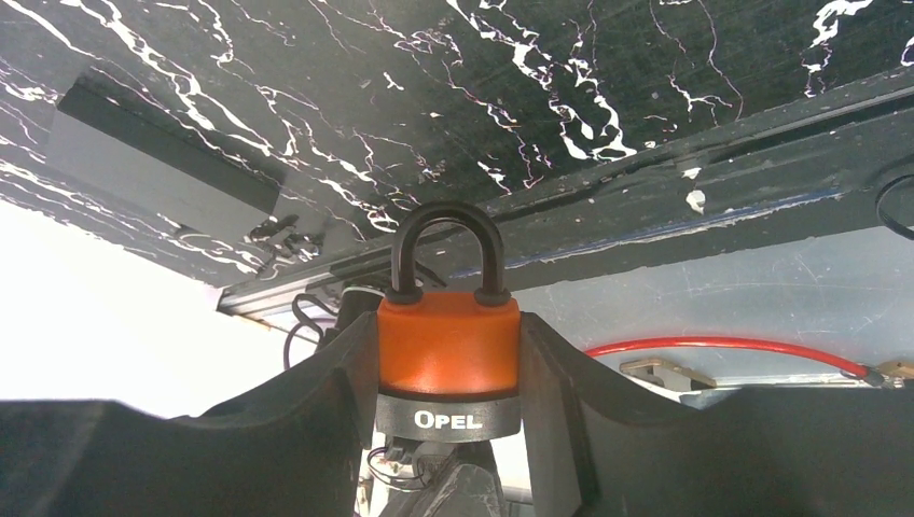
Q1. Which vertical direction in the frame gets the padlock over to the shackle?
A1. Up.

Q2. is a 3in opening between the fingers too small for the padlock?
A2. No.

